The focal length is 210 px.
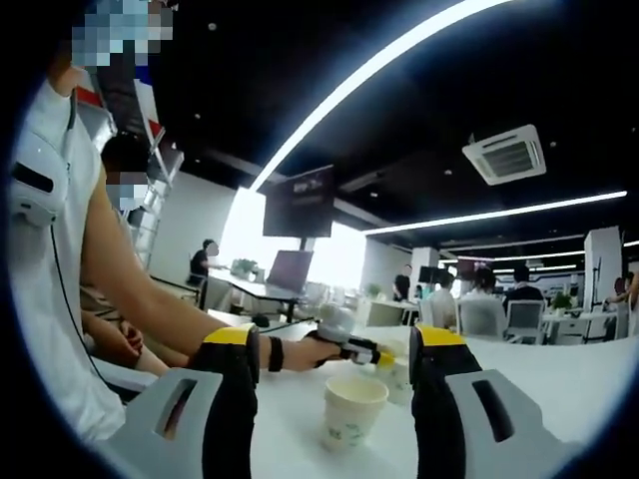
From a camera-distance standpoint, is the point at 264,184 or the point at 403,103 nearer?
the point at 403,103

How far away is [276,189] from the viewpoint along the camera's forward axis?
1.37 metres

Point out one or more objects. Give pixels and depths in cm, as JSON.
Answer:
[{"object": "single upright paper cup", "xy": [351, 409], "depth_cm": 16.0}]

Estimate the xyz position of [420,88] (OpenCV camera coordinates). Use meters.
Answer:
(0.991, -1.585, 1.777)

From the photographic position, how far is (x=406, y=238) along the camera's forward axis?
6.16 meters

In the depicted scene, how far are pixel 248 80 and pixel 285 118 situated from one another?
0.84 meters

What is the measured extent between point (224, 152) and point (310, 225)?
3529 mm

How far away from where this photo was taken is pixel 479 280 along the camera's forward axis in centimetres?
137.5

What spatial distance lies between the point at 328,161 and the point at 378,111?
1.54m

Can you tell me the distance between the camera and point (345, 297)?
4.94 metres

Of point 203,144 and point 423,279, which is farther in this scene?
point 423,279

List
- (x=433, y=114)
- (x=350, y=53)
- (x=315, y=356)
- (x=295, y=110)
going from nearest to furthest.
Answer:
(x=315, y=356)
(x=350, y=53)
(x=433, y=114)
(x=295, y=110)

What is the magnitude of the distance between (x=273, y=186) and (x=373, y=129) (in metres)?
1.96

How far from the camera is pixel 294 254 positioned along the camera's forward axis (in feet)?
3.98

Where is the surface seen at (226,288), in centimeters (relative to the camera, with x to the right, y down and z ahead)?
(-127.9, 69.6, 229.4)

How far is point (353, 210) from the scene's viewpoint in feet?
17.37

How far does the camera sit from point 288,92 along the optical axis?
2221mm

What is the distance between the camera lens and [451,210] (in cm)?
417.0
